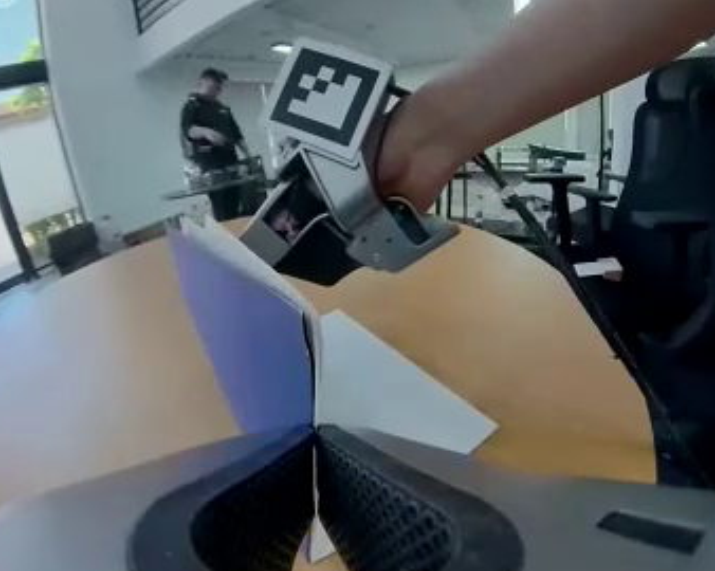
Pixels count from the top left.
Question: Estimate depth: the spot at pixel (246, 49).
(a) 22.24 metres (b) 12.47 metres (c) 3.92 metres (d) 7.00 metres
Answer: c

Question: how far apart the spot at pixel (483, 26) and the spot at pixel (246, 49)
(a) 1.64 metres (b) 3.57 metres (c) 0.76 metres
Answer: b

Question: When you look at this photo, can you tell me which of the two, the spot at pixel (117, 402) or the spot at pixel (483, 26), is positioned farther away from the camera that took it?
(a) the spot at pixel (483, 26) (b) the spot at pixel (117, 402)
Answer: a

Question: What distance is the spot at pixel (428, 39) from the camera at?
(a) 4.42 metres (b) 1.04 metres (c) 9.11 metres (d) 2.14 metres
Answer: a

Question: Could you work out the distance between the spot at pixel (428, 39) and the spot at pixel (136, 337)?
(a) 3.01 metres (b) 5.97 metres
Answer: b

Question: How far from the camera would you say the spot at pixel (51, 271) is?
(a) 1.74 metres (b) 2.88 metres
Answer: b

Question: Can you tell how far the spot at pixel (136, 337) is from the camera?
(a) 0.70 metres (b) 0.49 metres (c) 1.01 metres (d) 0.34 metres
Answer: d

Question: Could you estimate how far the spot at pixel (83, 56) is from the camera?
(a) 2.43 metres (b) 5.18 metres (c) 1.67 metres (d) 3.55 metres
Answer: a

